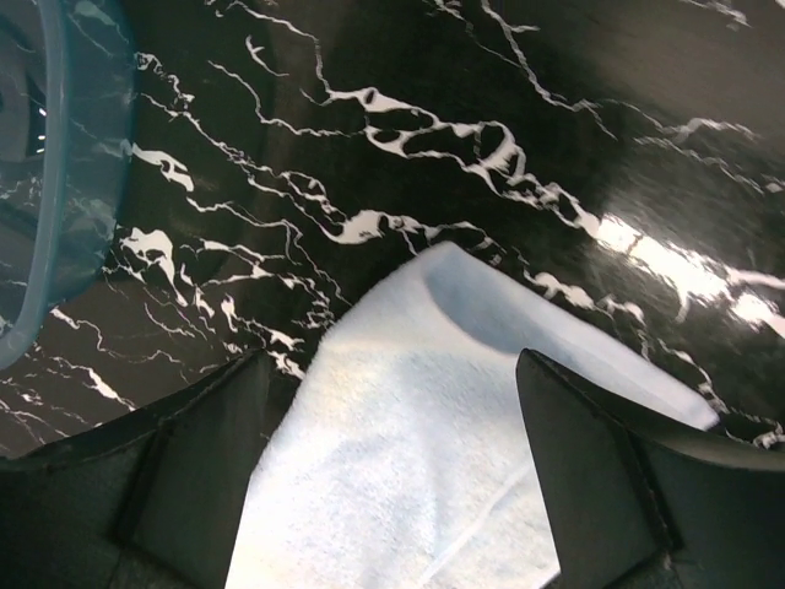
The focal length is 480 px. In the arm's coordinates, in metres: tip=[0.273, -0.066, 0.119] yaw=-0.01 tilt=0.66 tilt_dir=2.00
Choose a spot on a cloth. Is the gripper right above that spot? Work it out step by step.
Cloth: pixel (394, 481)
Where the gripper would land: (458, 284)
Offset right in the image ≈ -0.038 m
Offset up in the image ≈ -0.130 m
Image right, in the arm's axes = (cos(yaw), sin(yaw)) = (cos(-0.01), sin(-0.01)) = (1.000, -0.010)
Image up, in the arm's axes = (-sin(yaw), cos(yaw)) = (0.010, 1.000)
Move = offset right × image right + offset up × image up = -0.038 × (1.000, -0.010) + (-0.130) × (0.010, 1.000) = (-0.039, -0.130) m
Goal = tip + move = (0.273, -0.066) + (-0.039, -0.130) = (0.234, -0.196) m
Length of the move = √((-0.039)² + (-0.130)²) = 0.136 m
Lined up (within 0.02 m)? 0.136 ≥ 0.02, so no
